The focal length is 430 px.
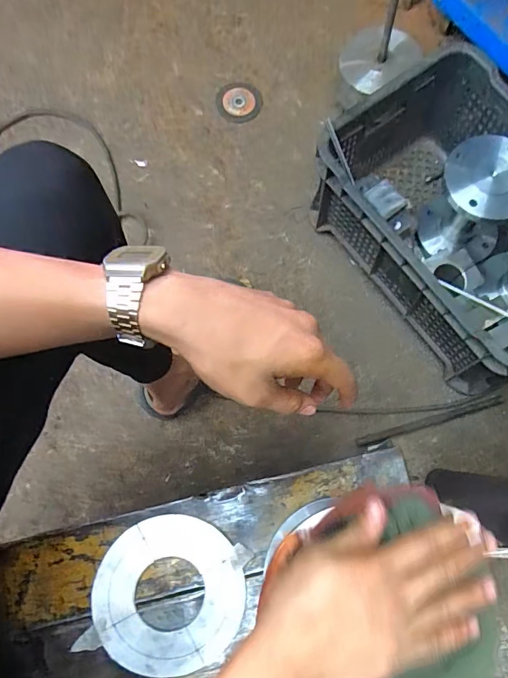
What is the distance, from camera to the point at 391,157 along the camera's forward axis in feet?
3.20

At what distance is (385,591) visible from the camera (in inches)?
9.75

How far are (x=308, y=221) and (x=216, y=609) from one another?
749 mm

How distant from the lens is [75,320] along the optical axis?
26.4 cm

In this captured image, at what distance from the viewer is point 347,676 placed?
0.23 metres

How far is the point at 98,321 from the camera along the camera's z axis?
265 millimetres

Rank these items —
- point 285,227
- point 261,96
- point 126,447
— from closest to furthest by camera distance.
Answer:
point 126,447 → point 285,227 → point 261,96

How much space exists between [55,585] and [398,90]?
932 millimetres

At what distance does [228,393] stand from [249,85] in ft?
3.15

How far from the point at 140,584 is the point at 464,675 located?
0.33 m

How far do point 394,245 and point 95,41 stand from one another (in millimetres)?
723

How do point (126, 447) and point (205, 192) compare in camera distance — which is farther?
point (205, 192)

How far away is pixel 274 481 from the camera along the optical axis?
467 millimetres

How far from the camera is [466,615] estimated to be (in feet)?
0.85

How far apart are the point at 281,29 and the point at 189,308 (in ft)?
3.49

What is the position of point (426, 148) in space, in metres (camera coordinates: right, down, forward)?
(0.366, -0.382, 0.970)

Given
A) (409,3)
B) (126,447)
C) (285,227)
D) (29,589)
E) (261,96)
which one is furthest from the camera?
(409,3)

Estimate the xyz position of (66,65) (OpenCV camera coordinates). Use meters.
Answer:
(-0.387, -0.552, 1.063)

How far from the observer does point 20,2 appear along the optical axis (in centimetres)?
103.9

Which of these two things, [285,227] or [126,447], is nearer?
[126,447]

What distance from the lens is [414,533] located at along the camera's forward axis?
275 mm

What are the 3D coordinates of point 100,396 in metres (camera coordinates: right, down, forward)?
(-0.287, 0.118, 0.829)
